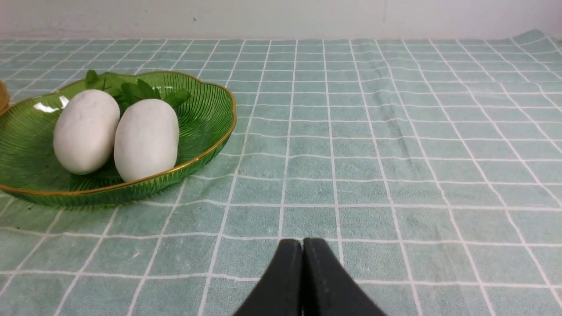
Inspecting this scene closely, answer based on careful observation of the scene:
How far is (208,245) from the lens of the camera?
0.315 m

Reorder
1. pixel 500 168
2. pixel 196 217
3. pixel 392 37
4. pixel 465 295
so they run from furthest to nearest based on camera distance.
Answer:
pixel 392 37 > pixel 500 168 > pixel 196 217 > pixel 465 295

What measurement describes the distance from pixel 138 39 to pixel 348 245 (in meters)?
0.634

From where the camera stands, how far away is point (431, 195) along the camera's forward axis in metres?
0.366

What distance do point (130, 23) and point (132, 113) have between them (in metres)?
0.448

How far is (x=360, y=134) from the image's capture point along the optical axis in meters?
0.460

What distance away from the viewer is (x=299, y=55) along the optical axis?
683mm

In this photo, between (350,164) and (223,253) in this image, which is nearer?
(223,253)

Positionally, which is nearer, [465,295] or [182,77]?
[465,295]

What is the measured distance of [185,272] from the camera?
296 millimetres

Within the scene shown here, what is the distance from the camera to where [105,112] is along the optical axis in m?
0.411

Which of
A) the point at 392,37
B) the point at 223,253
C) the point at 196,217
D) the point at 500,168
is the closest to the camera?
the point at 223,253

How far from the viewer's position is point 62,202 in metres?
0.328

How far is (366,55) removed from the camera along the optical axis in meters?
0.670

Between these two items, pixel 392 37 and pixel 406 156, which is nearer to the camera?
pixel 406 156

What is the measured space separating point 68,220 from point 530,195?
0.411 m

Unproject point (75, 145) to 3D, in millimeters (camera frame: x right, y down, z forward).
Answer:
(-199, -19, 372)

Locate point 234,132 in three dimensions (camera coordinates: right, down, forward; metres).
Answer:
(-0.064, -0.038, 0.465)

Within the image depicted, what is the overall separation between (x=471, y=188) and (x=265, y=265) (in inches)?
8.17

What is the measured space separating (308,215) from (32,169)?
0.285 metres

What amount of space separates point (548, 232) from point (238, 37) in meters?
0.612

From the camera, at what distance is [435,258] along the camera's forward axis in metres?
0.304

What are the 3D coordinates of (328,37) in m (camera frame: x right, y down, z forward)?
(0.072, -0.239, 0.750)
